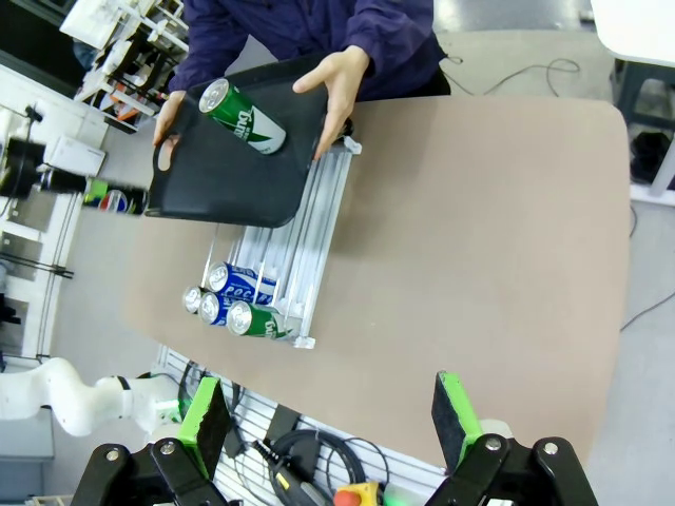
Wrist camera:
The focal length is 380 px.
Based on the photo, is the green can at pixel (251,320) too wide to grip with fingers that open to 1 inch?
yes
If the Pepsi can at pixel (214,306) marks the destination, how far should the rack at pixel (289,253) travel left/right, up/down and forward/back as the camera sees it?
left 4.2 inches, down 3.4 inches and back 4.8 inches
